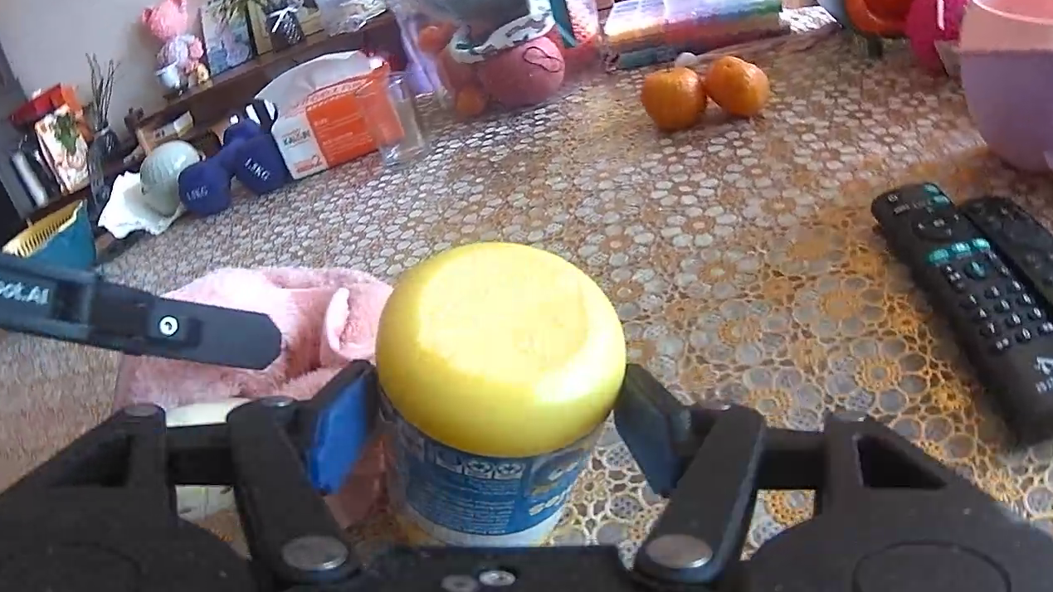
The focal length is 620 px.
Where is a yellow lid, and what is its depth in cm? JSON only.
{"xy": [503, 344], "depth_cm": 11.3}
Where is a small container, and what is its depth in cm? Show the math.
Position in the image: (478, 481)
Edges: (382, 394), (616, 394)
Size in the image = 616 - 382 = 234 px
True size ≈ 4.5 cm
Distance = focal length × true size / size in the image = 620 × 4.5 / 234 = 11.9 cm
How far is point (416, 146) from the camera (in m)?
0.561
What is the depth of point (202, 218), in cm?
63.8
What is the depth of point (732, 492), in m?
0.068
